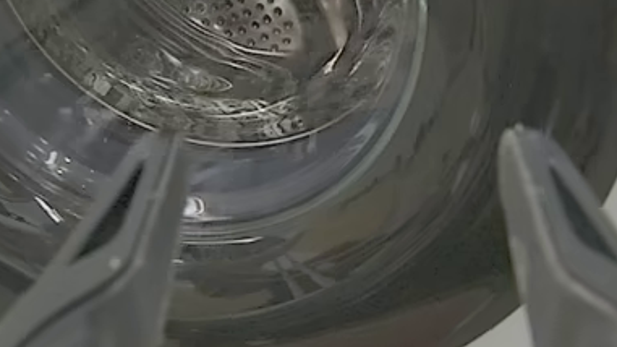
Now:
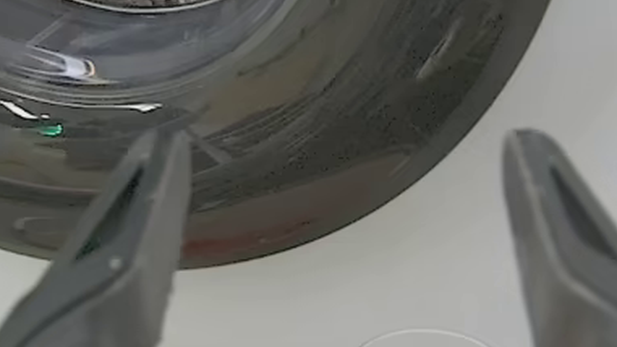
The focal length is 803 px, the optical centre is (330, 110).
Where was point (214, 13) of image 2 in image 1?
[306, 148]
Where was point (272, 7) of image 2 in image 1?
[360, 149]
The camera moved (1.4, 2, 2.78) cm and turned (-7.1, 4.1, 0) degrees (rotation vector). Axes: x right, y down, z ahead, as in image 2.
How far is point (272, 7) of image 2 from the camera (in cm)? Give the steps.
In image 1: (360, 149)
Lens distortion: small
Without the rotation = (360, 149) rotated by (7.1, -4.1, 0) degrees = (302, 49)
Disparity in y = 49 - 7 = 42 px
Pixels from centre = 49 - 110 = -61 px
Depth = (focal length × move down - pixels from centre × move ahead) / disparity = (803 × 2 - (-61) × 2.78) / 42 = (1606 - (-169.58)) / 42 = 1775.58 / 42 = 42.3 cm
